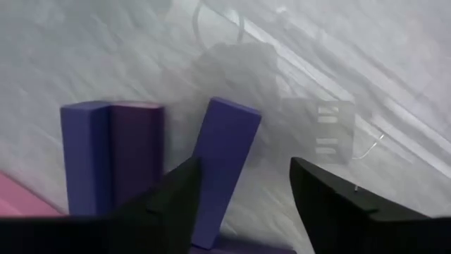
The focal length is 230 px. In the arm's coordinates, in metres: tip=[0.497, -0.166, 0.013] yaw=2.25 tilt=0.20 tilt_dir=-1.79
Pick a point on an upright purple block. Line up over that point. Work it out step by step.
Upright purple block: pixel (225, 166)
Spot straight below the gripper: (247, 166)
Error right in the picture ≈ -0.010 m
Error up in the picture ≈ 0.002 m
Picture right, in the arm's axes = (cos(yaw), sin(yaw)) = (cos(2.25), sin(2.25)) = (-0.628, 0.778)
Picture up, in the arm's axes = (-sin(yaw), cos(yaw)) = (-0.778, -0.628)
Move = error right * picture right + error up * picture up = -0.010 * (-0.628, 0.778) + 0.002 * (-0.778, -0.628) = (0.005, -0.009) m
New position = tip + move = (0.497, -0.166) + (0.005, -0.009) = (0.502, -0.175) m
Distance to move = sqrt(0.005^2 + (-0.009)^2) = 0.010 m
Lined up already (within 0.02 m)? 0.010 < 0.02, so yes
